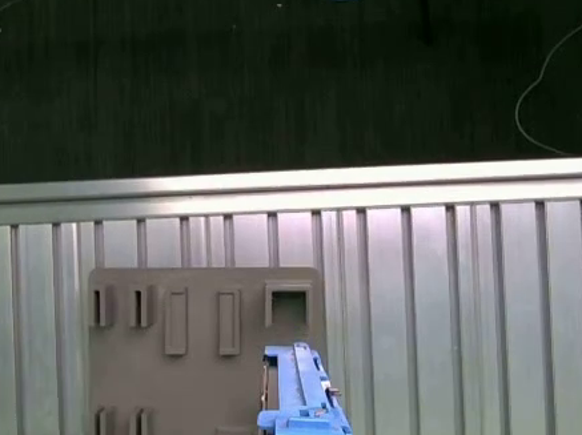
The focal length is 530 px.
Operator: So how far away from us is the grey slotted holder @ [200, 306] in this picture? I need it in m. Answer in a sentence.
Robot: From the look of it, the grey slotted holder @ [200, 306] is 0.46 m from the camera.
Operator: Give me the range from the camera to pixel [228, 170]. I need it in m. Tell me briefly.
Robot: Along the camera's viewing axis, pixel [228, 170] is 1.31 m out.
Operator: Give me the depth of pixel [458, 108]. I need it in m. Answer in a sentence.
Robot: Relative to the camera, pixel [458, 108] sits at a depth of 1.32 m.
Operator: Of pixel [454, 137] and the table @ [533, 317], which one is farther from the camera? Answer in a sentence.
Robot: When the table @ [533, 317] and pixel [454, 137] are compared by camera distance, the farther is pixel [454, 137].
Operator: What distance is there between pixel [68, 242] and the grey slotted holder @ [200, 306]? I need it in m. Answer in a sentence.
Robot: The distance separating pixel [68, 242] and the grey slotted holder @ [200, 306] is roughly 0.14 m.
